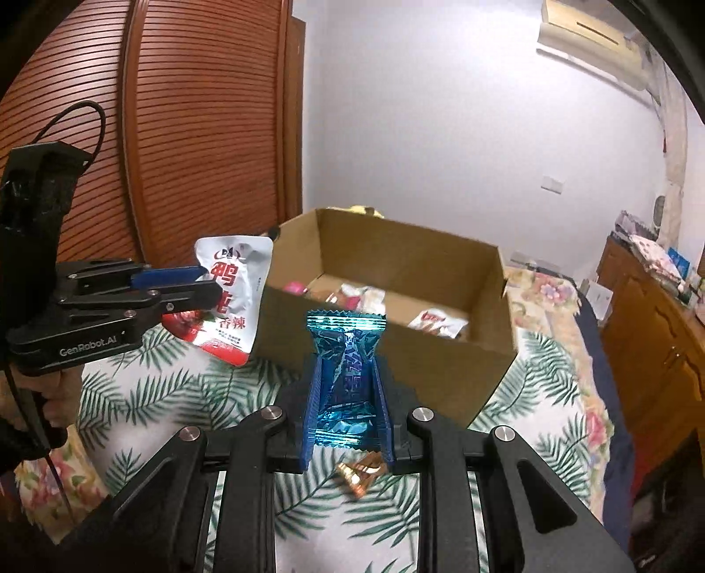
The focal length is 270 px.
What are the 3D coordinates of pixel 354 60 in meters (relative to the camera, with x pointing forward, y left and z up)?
(1.504, -0.069, 1.768)

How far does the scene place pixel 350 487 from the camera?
0.646 ft

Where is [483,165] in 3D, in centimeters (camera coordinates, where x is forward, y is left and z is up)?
(157.0, -96.8, 89.2)

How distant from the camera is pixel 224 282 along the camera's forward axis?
173 mm

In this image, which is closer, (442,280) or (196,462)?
(196,462)

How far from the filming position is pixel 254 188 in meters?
1.037

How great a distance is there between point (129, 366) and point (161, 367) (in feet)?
0.189

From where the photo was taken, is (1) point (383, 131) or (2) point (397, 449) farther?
(1) point (383, 131)

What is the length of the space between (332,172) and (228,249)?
2.149 metres

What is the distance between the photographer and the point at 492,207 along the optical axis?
5.550ft

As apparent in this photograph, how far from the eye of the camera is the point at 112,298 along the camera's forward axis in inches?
4.12

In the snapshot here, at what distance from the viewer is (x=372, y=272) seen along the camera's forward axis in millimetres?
464

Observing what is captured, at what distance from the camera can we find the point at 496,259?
1.119 feet

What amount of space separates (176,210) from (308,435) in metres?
0.903

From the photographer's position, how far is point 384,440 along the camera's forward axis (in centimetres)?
7.2

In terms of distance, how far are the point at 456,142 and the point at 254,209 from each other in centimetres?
144.4

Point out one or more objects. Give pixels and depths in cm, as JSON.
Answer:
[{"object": "box", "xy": [444, 374], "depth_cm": 21.2}, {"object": "slatted wooden wardrobe", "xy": [198, 132], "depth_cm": 68.9}, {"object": "shiny teal candy wrapper", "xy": [345, 361], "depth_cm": 11.3}, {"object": "gold-wrapped candy", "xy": [359, 478], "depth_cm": 19.1}]

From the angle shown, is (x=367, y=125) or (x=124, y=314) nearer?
(x=124, y=314)
